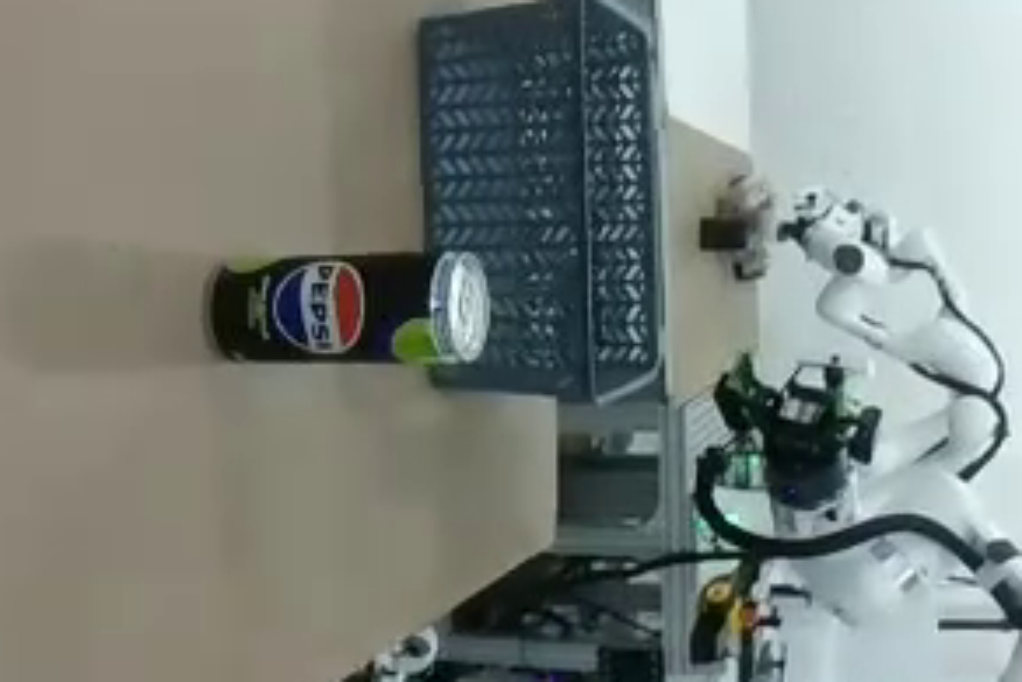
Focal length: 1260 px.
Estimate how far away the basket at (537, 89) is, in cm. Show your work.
True size ≈ 27.7 cm
Edges: (535, 6), (548, 394)
Apparent size = sqrt((548 - 535)^2 + (394 - 6)^2) = 388 px
Depth = focal length * true size / apparent size = 1260 * 27.7 / 388 = 90.0 cm
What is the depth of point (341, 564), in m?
0.810
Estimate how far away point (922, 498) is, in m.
1.139
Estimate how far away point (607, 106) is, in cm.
88.8
